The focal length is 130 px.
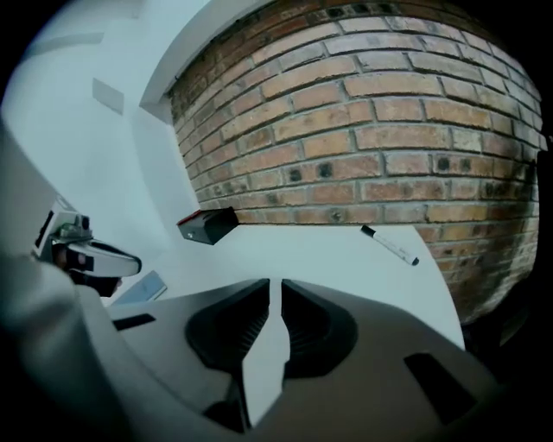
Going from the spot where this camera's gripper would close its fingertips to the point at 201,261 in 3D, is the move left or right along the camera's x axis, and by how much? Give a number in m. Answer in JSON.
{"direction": "left", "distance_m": 0.204}

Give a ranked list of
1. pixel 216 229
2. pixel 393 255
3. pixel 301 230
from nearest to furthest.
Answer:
1. pixel 393 255
2. pixel 301 230
3. pixel 216 229

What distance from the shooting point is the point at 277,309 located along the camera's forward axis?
16.7cm

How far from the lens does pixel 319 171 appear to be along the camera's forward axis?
303 millimetres

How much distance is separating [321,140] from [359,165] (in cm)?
10.2

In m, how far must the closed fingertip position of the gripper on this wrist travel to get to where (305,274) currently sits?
0.139

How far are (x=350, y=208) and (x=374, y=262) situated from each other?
0.152m

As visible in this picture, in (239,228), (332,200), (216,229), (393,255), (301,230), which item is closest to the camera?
(393,255)

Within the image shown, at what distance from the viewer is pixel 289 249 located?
11.80 inches

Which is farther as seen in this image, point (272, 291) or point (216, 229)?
point (216, 229)

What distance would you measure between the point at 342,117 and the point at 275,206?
0.296 meters

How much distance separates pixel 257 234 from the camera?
1.327ft

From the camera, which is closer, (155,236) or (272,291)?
(272,291)

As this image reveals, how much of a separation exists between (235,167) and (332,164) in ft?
0.975

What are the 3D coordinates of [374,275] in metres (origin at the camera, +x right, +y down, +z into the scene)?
(0.161, 0.095, 0.173)

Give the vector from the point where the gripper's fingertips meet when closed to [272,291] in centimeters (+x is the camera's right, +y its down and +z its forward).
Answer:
(0.2, 6.8, 9.0)

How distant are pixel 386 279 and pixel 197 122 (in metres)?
0.702

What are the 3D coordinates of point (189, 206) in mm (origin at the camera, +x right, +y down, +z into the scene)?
(-415, -51, 568)

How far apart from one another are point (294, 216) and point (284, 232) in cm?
5.8

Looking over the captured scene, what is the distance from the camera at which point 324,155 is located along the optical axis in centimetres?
28.1

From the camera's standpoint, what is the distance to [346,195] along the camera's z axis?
0.975ft

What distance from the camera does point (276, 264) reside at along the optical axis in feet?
0.864

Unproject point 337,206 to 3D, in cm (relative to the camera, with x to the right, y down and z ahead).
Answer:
(16.0, -2.7, 31.9)

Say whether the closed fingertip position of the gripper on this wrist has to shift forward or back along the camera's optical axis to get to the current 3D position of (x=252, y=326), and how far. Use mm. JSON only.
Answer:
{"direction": "back", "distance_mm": 27}

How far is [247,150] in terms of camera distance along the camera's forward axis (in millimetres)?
362

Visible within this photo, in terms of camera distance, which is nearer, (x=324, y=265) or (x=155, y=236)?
(x=324, y=265)

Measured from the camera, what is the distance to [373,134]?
0.697 ft
